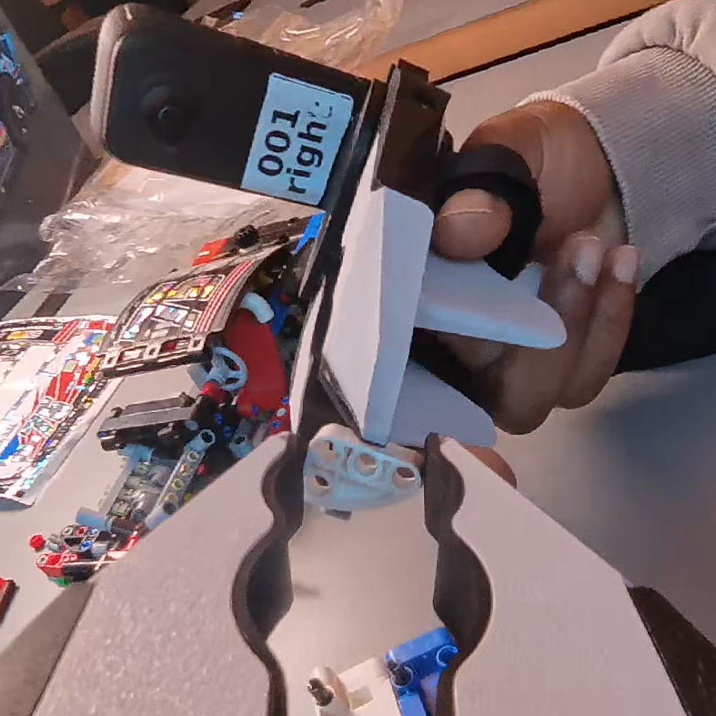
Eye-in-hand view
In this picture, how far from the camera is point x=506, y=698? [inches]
2.9 in.
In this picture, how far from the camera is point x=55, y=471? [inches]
16.3 in.
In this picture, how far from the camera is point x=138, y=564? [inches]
3.7 in.
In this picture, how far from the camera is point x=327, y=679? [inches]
8.6 in.
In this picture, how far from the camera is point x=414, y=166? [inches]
7.5 in.
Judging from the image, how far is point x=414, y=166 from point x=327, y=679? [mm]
151 mm.
